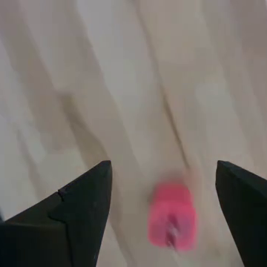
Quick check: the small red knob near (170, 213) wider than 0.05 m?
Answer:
no
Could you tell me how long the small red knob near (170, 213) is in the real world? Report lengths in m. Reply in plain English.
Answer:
The object referred to as the small red knob near (170, 213) is roughly 0.053 m long.
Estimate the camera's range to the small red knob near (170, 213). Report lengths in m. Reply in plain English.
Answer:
The small red knob near (170, 213) appears at a camera distance of 0.178 m.
